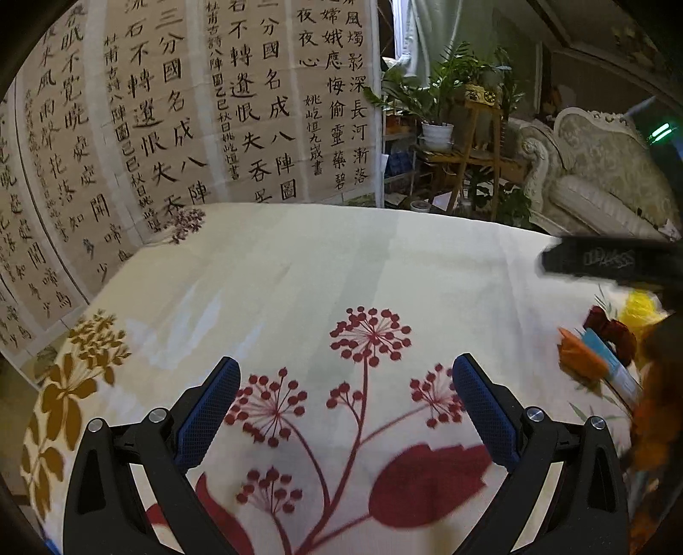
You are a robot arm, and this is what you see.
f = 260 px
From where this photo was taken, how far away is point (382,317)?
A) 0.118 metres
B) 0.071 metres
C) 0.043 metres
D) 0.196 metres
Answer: D) 0.196 metres
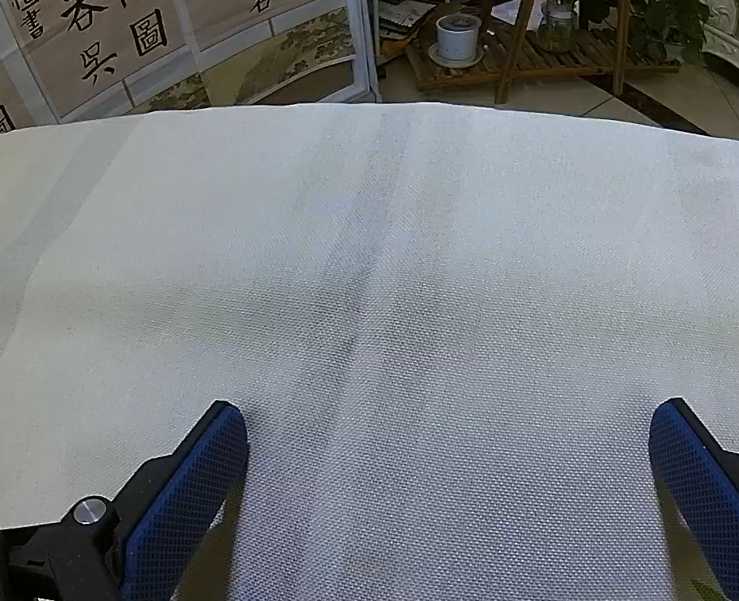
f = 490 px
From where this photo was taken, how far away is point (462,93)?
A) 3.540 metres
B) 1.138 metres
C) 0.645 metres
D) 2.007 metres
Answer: B) 1.138 metres
